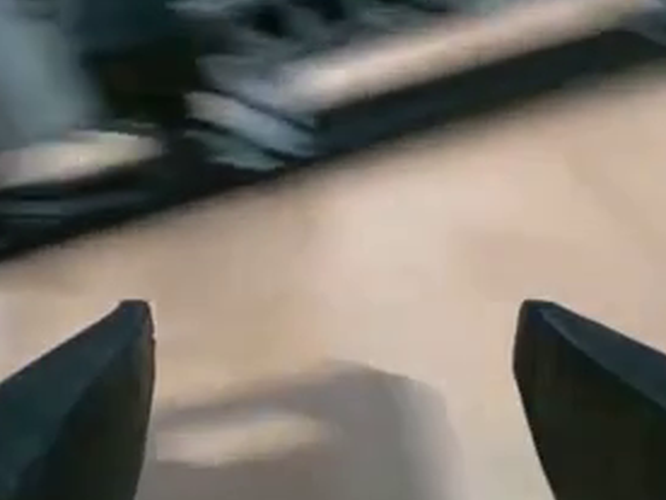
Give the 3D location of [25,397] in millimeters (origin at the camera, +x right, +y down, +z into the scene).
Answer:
(-29, 14, 73)

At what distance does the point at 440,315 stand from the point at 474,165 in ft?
0.454

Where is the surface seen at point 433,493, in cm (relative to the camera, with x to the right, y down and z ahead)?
(3.9, 9.8, 32.7)

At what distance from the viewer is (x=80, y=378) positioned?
0.078 m

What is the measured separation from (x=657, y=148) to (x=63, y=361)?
456 millimetres

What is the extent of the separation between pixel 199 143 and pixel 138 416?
1.560ft

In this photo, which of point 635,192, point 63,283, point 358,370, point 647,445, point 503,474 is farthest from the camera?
point 63,283

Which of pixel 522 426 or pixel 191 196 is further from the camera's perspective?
pixel 191 196

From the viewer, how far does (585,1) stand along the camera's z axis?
2.077 feet

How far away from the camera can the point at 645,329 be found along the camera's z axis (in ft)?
1.212

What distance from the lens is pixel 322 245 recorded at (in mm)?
481

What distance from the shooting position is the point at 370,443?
0.955ft

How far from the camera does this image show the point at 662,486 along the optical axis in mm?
77

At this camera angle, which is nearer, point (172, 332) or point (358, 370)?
point (358, 370)

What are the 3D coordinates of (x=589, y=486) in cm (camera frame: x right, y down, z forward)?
(2.8, 2.6, 9.0)

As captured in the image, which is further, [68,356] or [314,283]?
[314,283]

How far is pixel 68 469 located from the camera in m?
0.070

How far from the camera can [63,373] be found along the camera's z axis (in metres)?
0.079

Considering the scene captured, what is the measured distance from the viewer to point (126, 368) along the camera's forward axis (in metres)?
0.086

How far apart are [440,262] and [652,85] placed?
0.210 metres

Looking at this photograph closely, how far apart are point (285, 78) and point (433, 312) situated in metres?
0.303

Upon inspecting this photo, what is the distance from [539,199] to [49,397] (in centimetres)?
41.9

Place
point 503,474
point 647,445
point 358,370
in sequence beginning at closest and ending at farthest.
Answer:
point 647,445 < point 503,474 < point 358,370
